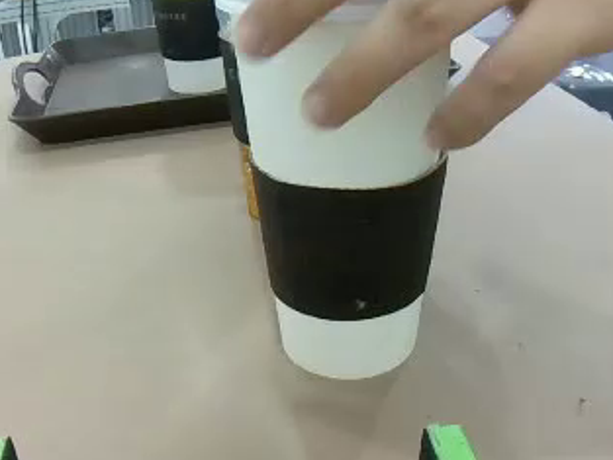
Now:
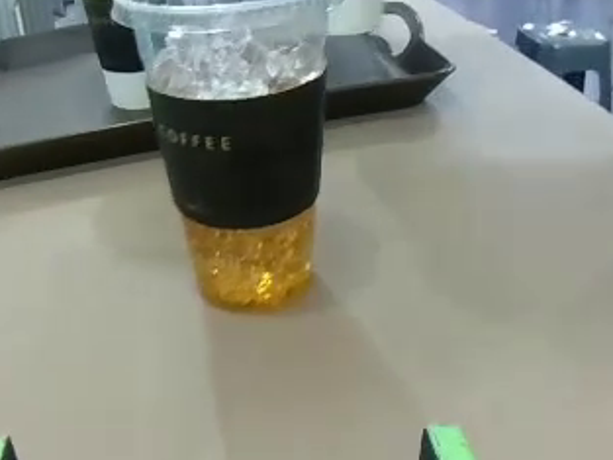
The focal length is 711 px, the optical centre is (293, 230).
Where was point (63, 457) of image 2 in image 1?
[140, 310]
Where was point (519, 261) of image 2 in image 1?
[504, 198]
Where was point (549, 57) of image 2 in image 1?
hidden
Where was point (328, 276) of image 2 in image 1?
hidden
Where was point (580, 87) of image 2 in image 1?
hidden
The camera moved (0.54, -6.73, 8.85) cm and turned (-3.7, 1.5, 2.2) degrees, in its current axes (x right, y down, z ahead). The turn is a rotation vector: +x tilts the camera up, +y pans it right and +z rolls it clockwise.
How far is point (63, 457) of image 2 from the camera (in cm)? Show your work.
Same point in image 1: (140, 310)
Lens distortion: too large to triangulate
Estimated depth ≈ 25.7 cm
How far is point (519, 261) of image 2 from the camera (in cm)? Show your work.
Same point in image 1: (504, 198)
Lens distortion: too large to triangulate
Estimated depth ≈ 34.2 cm
